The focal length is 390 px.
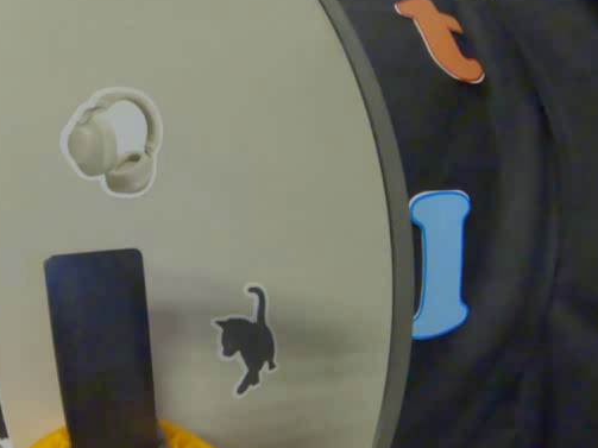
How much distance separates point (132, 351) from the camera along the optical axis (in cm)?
10.3

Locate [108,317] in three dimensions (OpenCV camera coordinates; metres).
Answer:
(-0.056, 0.032, 0.101)

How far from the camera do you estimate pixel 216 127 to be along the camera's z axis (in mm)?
148

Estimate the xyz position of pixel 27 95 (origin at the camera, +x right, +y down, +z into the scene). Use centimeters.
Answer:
(-9.5, -6.1, 11.1)

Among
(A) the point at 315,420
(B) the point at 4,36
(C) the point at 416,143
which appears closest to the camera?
(B) the point at 4,36

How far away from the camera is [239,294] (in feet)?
0.480

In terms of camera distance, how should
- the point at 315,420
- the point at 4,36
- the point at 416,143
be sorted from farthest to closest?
the point at 416,143 > the point at 315,420 > the point at 4,36

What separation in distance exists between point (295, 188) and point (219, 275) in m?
0.053

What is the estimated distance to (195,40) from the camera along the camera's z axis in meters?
0.145

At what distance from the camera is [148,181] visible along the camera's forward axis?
0.134 metres

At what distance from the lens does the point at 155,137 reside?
0.136m

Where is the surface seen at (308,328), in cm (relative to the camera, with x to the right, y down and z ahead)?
(0.6, 5.0, 16.3)

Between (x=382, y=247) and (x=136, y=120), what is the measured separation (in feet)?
0.407

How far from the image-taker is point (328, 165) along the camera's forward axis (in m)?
0.168

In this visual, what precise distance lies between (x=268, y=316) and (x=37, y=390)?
98mm

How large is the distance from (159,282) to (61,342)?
0.149ft

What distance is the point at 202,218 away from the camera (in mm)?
143

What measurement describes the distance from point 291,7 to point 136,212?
13.7 cm

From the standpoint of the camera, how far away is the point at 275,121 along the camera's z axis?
0.159 metres

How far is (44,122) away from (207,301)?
10.0cm

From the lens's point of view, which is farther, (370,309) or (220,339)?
(370,309)

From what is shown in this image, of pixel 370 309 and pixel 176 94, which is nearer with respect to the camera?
pixel 176 94

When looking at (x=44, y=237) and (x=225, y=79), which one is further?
(x=225, y=79)
